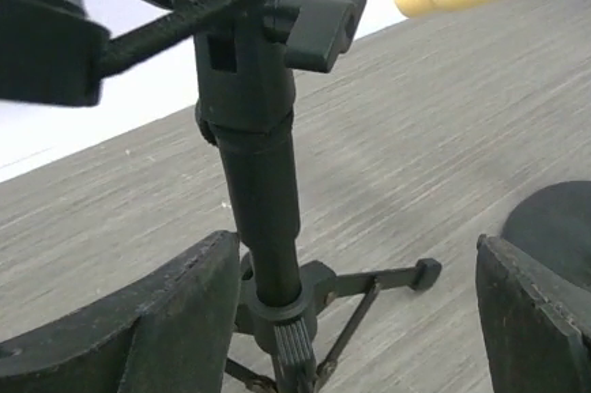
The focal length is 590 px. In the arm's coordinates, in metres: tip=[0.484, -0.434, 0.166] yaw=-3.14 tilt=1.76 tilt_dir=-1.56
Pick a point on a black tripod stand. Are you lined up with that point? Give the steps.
Black tripod stand: pixel (260, 161)
Going straight down, the gripper lands at: (357, 248)
Error right in the image ≈ -0.025 m
Error up in the image ≈ 0.012 m
Image right, in the arm's axes = (cos(yaw), sin(yaw)) = (cos(-3.14), sin(-3.14)) = (-1.000, -0.002)
Image up, in the arm's axes = (-sin(yaw), cos(yaw)) = (0.002, -1.000)
Move = error right × image right + error up × image up = -0.025 × (-1.000, -0.002) + 0.012 × (0.002, -1.000) = (0.025, -0.012) m
Target = tip + move = (0.484, -0.434) + (0.025, -0.012) = (0.509, -0.446) m
Distance to move = √(0.025² + (-0.012)²) = 0.028 m
Lined up (within 0.02 m)? 0.028 ≥ 0.02, so no
